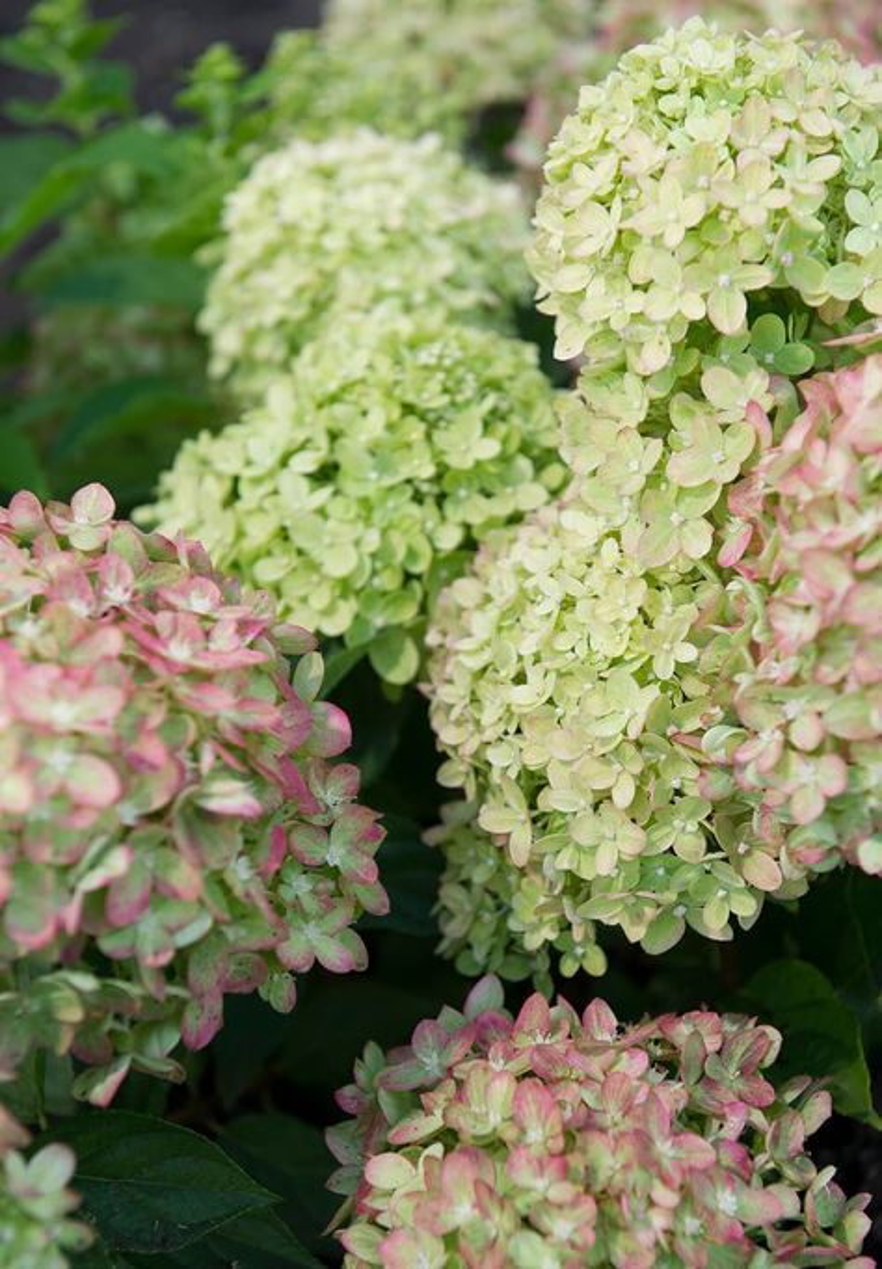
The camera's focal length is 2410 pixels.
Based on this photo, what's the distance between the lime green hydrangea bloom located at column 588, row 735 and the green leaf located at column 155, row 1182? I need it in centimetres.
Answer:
Just about 16 cm.
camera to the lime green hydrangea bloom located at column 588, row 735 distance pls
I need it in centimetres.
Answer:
The depth is 62 cm.
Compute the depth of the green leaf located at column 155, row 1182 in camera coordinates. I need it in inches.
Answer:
Roughly 24 in from the viewpoint.
